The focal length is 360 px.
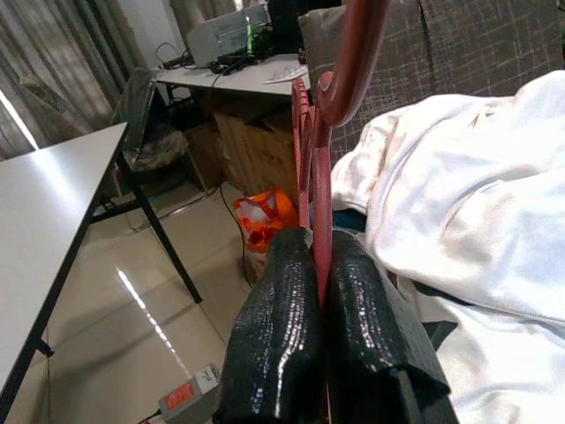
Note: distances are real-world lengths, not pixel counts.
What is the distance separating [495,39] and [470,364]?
1.733 feet

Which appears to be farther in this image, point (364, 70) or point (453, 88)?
point (453, 88)

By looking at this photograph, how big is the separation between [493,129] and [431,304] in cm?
15.5

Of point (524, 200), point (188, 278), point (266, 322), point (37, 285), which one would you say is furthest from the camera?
point (188, 278)

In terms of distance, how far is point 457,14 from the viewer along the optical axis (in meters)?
0.528

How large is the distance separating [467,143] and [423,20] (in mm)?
367

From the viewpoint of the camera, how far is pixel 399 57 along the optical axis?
21.66 inches

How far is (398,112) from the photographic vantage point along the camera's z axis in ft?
1.149

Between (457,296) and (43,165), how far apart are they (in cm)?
97.7

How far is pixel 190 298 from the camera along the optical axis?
53.91 inches

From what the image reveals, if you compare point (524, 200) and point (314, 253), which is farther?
point (524, 200)

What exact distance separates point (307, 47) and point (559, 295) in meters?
0.492

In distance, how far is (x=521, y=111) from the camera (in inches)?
11.93

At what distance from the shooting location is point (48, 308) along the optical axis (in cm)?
40.9

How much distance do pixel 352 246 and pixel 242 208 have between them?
1221mm

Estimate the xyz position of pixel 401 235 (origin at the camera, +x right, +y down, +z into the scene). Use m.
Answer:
(0.083, 0.016, 0.251)

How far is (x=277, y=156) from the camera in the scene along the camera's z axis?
4.049ft

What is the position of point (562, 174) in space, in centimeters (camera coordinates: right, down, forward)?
(18.1, -2.4, 22.8)

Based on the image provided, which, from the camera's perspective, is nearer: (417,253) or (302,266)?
(302,266)

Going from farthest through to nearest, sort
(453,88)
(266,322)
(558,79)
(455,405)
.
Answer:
(453,88) → (558,79) → (455,405) → (266,322)

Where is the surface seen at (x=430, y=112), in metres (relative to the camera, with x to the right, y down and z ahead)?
(0.125, -0.084, 0.300)

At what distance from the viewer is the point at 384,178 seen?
27.4 cm

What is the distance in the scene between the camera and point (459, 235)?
0.757ft
